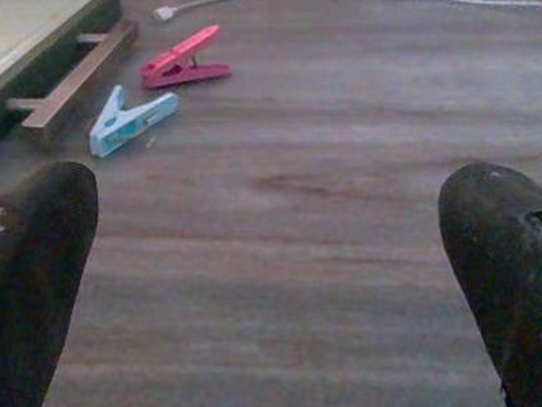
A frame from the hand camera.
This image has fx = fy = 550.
From where the camera sits, does the point at (198, 3) lie nearer than the point at (80, 81)? Return a boolean.
False
Give me the depth of the point at (510, 177). Report lengths in centimetres. Reply in plain English.
It's about 9.2 cm away.
What depth does the camera see the point at (46, 310) at in centimetres? Reply in plain English.
Its depth is about 7.8 cm.
What's the depth to the point at (383, 265) in centimetres? Reply in plain English.
The camera is 19.3 cm from the point at (383, 265).
how far apart the point at (510, 177) and the point at (383, 265)
Report lengths in centimetres. Reply in plain English.
The distance is about 10.4 cm.
What distance separates the point at (46, 310) from the point at (125, 326) in centimetres? Reply in plain English.
Somewhere around 9.2 cm.
What depth would a depth sensor at the camera report for the point at (87, 372) in centimetres? Reply in plain English.
It's roughly 15.4 cm from the lens.
